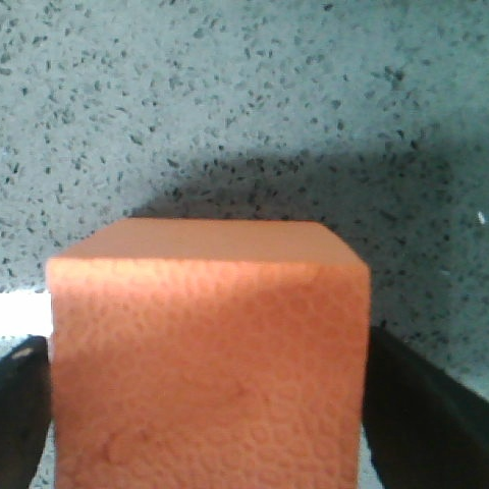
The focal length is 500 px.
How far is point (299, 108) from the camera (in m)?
0.147
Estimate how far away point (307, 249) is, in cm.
10.6
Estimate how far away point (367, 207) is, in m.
0.149
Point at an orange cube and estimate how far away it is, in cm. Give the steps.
Location: (209, 338)
Opposite edges: (53, 353), (366, 353)
Size in the image = 366 − 53 = 313 px
Physical size ≈ 5.8 cm
Distance = focal length × physical size ÷ size in the image = 500 × 5.8 ÷ 313 = 9.3 cm
